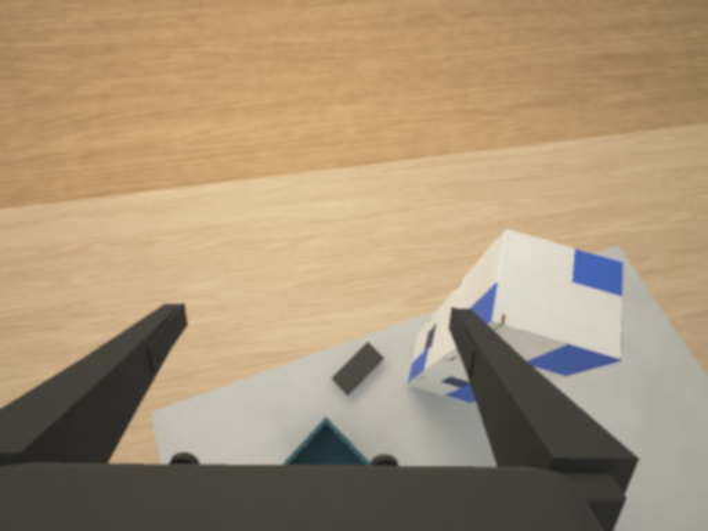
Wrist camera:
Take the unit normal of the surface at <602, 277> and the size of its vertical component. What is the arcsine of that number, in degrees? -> 90°.
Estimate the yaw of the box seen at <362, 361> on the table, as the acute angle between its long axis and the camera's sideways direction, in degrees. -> 45°.
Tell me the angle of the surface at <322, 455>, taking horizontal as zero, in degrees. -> 0°.
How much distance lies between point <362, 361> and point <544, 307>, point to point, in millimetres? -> 242 millimeters.
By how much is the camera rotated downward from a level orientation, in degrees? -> 66°.
